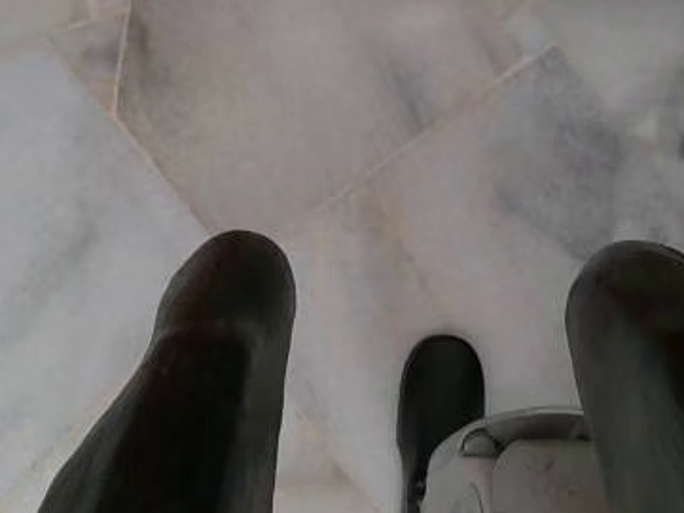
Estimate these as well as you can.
So how far away from us is the surface at x=446, y=300 in this picture? Roughly 659 millimeters.
So how far away from us is the surface at x=556, y=57 in this picture? Roughly 668 millimeters.
So how far away from us is the surface at x=311, y=169 in this picture? Roughly 670 millimeters.
So how far away from us is the surface at x=25, y=277 in this picture? Roughly 678 millimeters.
So how far away from us is the surface at x=370, y=504 in this picture? Roughly 652 millimeters.
So how far away from us is the surface at x=347, y=118 in this picture? Roughly 672 millimeters.
Is the separation between the surface at x=319, y=426 and the camera under 900 millimeters? Yes.
